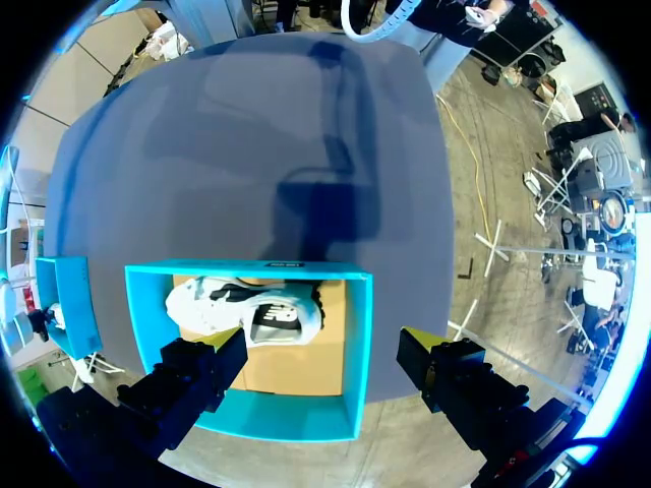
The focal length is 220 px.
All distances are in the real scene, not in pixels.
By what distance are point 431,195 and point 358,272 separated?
275 millimetres

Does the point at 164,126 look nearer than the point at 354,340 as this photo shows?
No

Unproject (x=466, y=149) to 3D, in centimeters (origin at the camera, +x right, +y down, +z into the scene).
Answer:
(106.2, -73.7, 122.1)

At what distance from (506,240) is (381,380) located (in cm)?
162.7

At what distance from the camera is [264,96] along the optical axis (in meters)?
0.374

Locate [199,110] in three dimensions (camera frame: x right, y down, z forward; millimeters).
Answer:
(-291, -325, 364)

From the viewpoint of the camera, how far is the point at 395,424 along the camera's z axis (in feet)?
4.203

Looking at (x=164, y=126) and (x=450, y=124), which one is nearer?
(x=164, y=126)

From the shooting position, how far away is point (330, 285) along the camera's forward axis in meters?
0.387

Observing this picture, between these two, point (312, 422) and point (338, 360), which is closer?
point (312, 422)

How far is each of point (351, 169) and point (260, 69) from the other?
1.149ft

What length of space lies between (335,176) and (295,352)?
0.347 meters

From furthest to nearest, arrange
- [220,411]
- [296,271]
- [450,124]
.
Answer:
[450,124] → [220,411] → [296,271]

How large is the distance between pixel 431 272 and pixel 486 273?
51.60 inches

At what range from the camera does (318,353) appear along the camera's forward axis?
0.388m

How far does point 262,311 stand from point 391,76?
59.9cm

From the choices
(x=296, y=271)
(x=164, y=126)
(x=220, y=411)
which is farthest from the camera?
(x=164, y=126)

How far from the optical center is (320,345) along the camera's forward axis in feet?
1.272

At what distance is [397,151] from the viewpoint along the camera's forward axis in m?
0.395

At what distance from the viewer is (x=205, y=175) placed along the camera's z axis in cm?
37.1

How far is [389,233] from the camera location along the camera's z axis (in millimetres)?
396

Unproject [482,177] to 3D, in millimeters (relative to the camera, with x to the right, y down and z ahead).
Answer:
(1201, -540, 1236)

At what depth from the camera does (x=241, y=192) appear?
1.238 feet
